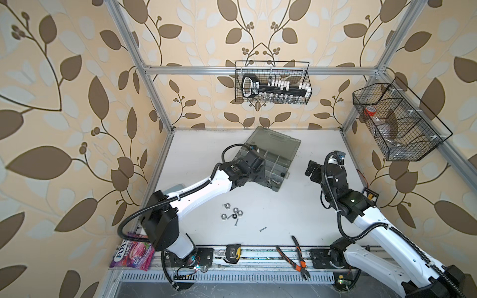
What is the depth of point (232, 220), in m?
0.860
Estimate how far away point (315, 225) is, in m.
0.842
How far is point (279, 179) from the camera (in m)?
0.956
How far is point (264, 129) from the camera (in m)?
1.225
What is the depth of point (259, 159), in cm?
61.8
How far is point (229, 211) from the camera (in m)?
0.892
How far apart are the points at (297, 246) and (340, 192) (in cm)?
35.9
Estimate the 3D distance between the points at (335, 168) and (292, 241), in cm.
41.8
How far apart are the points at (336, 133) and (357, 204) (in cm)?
79.0
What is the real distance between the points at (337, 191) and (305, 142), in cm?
63.0
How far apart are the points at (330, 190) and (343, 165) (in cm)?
13.3
